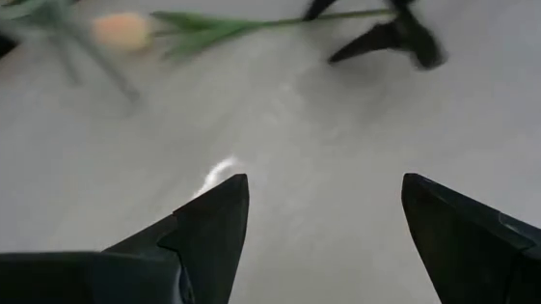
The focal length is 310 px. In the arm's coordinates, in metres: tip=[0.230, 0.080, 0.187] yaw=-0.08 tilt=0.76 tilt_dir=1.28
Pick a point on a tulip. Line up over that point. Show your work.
Tulip: at (121, 30)
Where the gripper would land: (269, 234)
Offset right in the image ≈ -0.157 m
Offset up in the image ≈ 0.191 m
Image right, in the arm's axes = (cos(yaw), sin(yaw)) = (cos(-0.08), sin(-0.08)) = (0.997, -0.080)
Image up, in the arm's axes = (-sin(yaw), cos(yaw)) = (0.080, 0.997)
Move = offset right · image right + offset up · image up = -0.157 · (0.997, -0.080) + 0.191 · (0.080, 0.997) = (-0.141, 0.203) m
Target = tip + move = (0.230, 0.080) + (-0.141, 0.203) = (0.089, 0.283) m
Distance to move = √((-0.141)² + 0.203²) = 0.247 m
Lined up already (within 0.02 m)? 0.247 ≥ 0.02, so no
